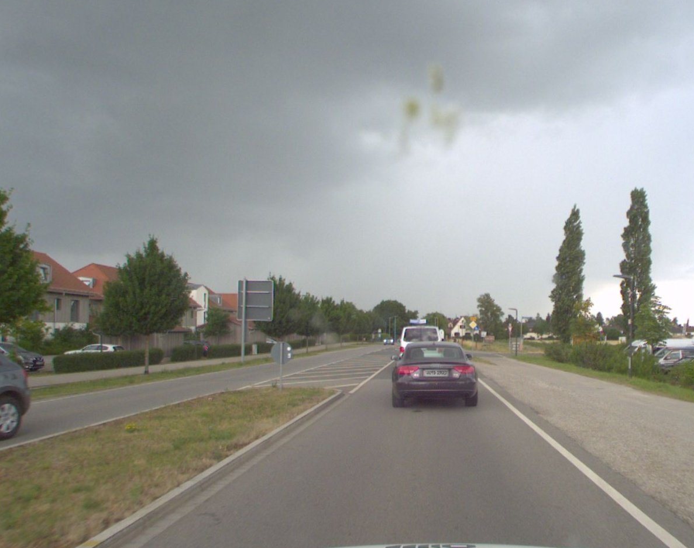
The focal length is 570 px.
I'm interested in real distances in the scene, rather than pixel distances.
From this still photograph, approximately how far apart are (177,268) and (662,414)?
25.2m

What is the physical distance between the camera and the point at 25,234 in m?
19.8

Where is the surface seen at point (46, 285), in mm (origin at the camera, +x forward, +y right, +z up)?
(19886, -9529, -462)

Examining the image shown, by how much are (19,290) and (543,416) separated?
55.9ft

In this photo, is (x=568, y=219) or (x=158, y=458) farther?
(x=568, y=219)

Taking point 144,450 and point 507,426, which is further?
point 507,426

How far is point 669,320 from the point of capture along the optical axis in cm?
2827

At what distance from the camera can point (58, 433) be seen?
9.10 metres

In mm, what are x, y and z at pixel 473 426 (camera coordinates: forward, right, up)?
(8855, 2087, -2453)

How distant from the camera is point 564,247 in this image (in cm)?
5806

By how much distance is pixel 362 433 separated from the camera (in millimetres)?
8629

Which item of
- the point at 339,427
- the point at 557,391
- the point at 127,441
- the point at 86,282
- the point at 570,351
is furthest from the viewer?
the point at 86,282

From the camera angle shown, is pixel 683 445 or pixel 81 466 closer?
pixel 81 466

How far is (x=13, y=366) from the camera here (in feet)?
31.6

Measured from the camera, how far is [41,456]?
7344 mm

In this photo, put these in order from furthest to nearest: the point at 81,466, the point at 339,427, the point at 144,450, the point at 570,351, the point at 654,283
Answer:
the point at 654,283 > the point at 570,351 > the point at 339,427 > the point at 144,450 > the point at 81,466

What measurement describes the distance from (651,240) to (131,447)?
59.2m

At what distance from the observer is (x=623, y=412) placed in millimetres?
11260

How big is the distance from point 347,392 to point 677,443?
8.96 m

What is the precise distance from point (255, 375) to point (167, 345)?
26577 mm

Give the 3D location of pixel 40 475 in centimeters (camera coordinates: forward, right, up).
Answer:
(642, -324, -216)

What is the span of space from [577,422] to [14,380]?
9335 mm

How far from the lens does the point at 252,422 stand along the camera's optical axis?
9.60 meters
